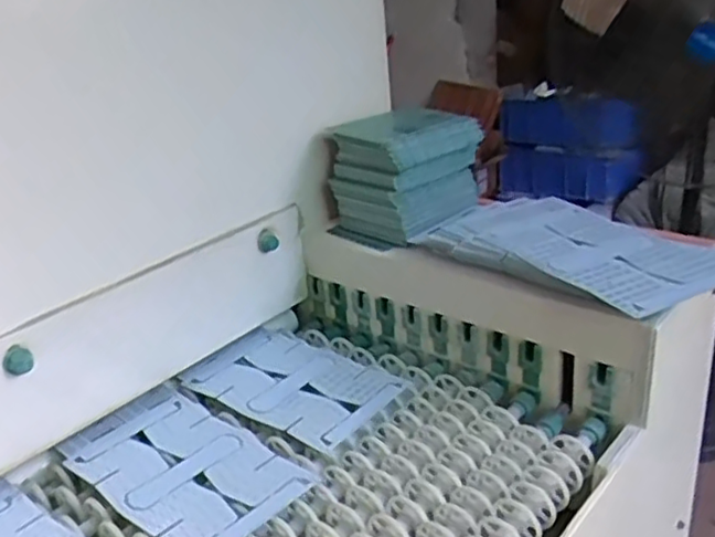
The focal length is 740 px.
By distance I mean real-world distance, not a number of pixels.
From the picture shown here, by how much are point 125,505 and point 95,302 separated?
0.667 feet

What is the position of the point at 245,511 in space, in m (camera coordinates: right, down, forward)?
(-0.091, 0.196, 0.595)

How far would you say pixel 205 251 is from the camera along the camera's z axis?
2.589 ft

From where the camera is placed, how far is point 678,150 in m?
2.07

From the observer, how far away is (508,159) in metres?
2.86

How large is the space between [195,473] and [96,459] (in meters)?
0.10

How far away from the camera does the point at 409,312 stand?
812 mm

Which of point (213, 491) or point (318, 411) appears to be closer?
point (213, 491)

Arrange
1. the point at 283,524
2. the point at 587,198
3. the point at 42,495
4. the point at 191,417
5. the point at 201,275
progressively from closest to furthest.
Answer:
the point at 283,524
the point at 42,495
the point at 191,417
the point at 201,275
the point at 587,198

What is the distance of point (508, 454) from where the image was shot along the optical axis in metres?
0.65

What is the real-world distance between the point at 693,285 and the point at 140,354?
0.52 metres

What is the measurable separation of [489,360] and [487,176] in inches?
88.36

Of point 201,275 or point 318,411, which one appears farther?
point 201,275

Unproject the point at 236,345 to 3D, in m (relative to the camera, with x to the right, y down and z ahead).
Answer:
(-0.137, 0.087, 0.835)

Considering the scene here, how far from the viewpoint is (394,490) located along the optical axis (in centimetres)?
61.2

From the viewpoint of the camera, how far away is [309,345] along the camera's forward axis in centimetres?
83.2

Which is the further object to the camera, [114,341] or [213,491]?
[114,341]

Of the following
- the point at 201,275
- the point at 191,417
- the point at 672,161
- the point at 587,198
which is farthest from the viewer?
the point at 587,198

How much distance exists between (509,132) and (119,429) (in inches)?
92.57

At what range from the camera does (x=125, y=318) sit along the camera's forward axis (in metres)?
0.74

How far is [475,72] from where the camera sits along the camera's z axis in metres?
2.86

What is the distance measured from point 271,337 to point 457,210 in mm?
258

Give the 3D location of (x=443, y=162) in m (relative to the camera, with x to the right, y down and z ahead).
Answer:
(0.098, -0.121, 0.843)
